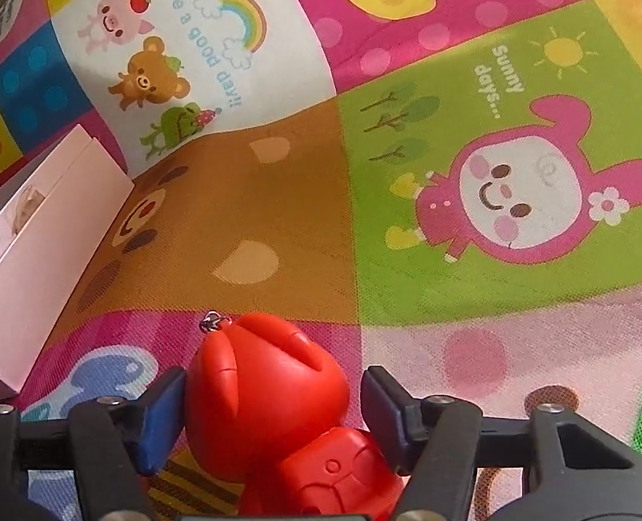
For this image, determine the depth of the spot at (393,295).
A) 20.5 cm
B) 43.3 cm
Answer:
A)
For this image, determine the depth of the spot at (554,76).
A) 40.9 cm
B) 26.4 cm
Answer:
B)
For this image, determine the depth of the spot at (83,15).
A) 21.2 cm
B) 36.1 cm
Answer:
B)
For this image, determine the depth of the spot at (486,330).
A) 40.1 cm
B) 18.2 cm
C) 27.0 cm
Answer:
B)
